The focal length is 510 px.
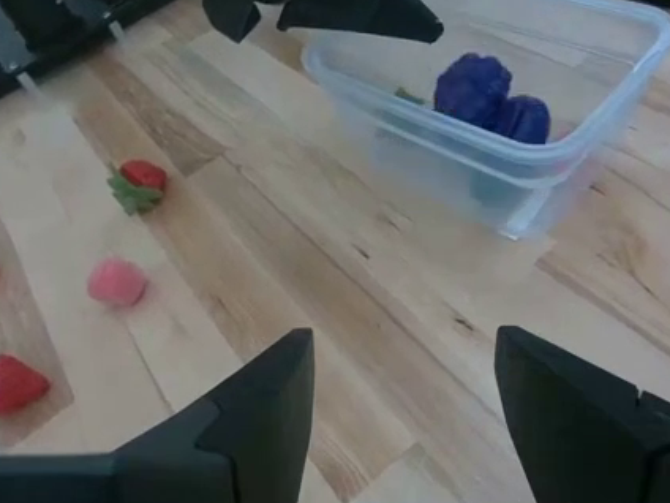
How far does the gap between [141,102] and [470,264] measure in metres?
0.349

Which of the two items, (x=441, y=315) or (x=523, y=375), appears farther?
(x=441, y=315)

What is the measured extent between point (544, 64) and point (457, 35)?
0.082 metres

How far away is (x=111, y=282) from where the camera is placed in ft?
1.053

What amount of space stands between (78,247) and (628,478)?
0.388 meters

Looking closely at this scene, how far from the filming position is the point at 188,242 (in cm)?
35.4

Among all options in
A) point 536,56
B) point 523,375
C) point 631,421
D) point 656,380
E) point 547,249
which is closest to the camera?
point 631,421

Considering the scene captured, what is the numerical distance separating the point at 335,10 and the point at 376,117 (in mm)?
57

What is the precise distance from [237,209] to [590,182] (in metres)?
0.229

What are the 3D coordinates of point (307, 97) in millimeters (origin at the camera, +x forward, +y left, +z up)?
(422, 22, 125)

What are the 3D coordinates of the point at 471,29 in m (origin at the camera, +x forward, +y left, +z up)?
(0.424, -0.114, 0.185)

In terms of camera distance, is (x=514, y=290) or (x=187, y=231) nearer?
(x=514, y=290)

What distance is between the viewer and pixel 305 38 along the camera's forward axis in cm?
47.7

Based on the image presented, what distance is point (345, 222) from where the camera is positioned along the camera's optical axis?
12.99 inches

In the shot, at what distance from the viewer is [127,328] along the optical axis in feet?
1.054

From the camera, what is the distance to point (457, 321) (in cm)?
26.8

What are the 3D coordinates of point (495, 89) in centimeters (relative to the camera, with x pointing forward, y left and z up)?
(30.6, -9.7, 9.8)

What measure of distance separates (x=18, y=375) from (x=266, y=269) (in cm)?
15.1

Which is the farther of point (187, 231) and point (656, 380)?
point (187, 231)

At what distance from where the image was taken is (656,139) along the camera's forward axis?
30.7cm

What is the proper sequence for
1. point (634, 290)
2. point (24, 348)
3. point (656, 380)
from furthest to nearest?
1. point (24, 348)
2. point (634, 290)
3. point (656, 380)

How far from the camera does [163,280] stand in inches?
13.31

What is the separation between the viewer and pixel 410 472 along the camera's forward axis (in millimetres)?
229
